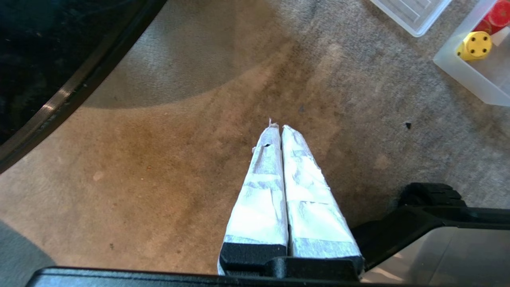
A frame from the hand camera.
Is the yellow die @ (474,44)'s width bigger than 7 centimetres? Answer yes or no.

no

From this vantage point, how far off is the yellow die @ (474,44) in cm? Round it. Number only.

49

